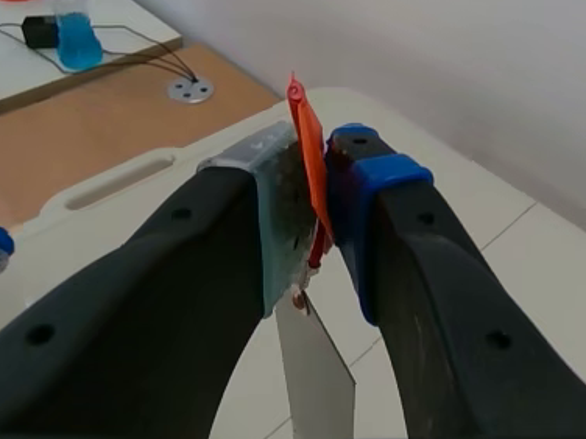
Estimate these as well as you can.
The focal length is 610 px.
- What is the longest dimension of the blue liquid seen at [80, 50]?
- 3.7 inches
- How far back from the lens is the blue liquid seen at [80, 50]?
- 40.2 inches
